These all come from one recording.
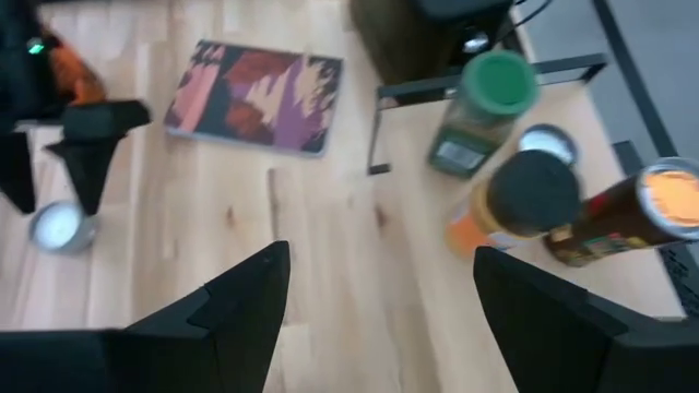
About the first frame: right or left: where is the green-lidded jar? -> Right
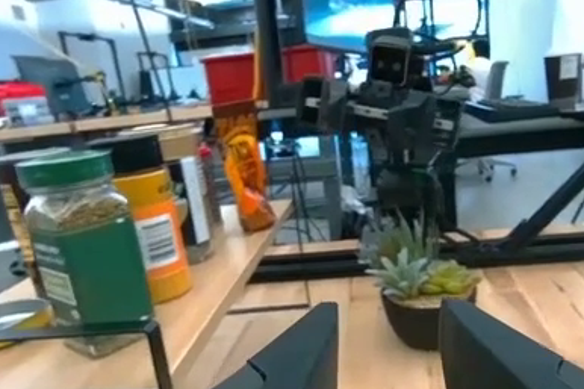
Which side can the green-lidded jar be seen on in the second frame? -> Left
